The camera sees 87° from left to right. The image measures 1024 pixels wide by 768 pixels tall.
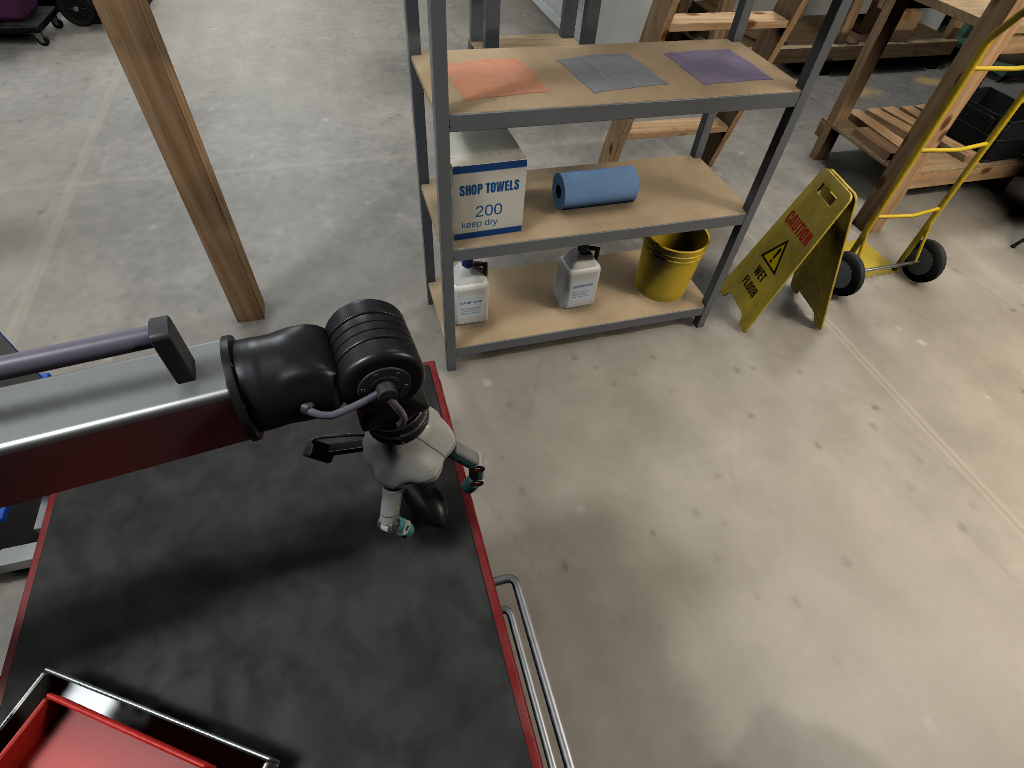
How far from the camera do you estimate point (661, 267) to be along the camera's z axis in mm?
2056

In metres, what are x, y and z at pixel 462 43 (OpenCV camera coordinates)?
(-0.387, -2.660, 4.210)

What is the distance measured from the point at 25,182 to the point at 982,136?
495.9 cm

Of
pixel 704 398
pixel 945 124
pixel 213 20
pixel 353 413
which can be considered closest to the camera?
pixel 353 413

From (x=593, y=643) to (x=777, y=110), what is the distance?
151.11 inches

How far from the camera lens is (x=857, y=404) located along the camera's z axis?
205.7cm

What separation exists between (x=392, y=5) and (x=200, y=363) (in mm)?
5465

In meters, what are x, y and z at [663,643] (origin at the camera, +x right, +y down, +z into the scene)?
(0.411, 0.705, 1.463)

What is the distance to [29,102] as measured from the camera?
3.187 metres

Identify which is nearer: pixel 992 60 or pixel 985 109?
pixel 992 60

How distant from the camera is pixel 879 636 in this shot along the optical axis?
150.9 centimetres

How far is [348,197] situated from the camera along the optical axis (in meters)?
2.749

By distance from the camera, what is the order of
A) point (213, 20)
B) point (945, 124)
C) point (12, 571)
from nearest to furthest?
point (12, 571) < point (945, 124) < point (213, 20)

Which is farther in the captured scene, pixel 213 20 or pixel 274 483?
pixel 213 20

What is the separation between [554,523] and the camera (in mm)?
1669

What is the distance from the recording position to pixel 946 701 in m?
1.413

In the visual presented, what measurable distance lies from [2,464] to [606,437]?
1684 millimetres

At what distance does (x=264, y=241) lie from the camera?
8.129 feet

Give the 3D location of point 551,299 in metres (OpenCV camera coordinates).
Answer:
(0.158, -0.338, 2.158)

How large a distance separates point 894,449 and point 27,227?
3722 mm

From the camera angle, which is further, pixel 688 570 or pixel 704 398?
pixel 704 398

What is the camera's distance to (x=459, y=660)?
1.860 feet

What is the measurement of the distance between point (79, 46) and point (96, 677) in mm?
4891
